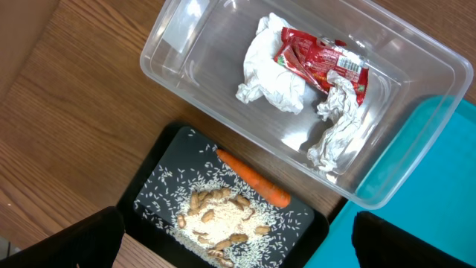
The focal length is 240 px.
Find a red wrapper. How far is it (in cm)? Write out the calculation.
Pixel: (309, 55)
Edge pixels: (280, 48), (367, 79)
Apparent size = √((367 − 280)² + (79 − 48)²) = 92 px
Physical size ≈ 12.3 cm
Distance from the camera = focal length × physical size ÷ apparent size = 240 × 12.3 ÷ 92 = 32.1 cm
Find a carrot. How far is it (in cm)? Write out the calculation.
Pixel: (273, 193)
Edge pixels: (219, 158), (288, 204)
Apparent size = √((288 − 219)² + (204 − 158)²) = 83 px
Physical size ≈ 11.9 cm
Distance from the camera = focal length × physical size ÷ apparent size = 240 × 11.9 ÷ 83 = 34.4 cm
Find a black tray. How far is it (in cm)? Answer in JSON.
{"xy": [181, 137], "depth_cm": 37.3}
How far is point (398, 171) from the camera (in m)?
0.267
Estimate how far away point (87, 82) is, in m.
0.379
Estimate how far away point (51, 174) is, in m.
0.393
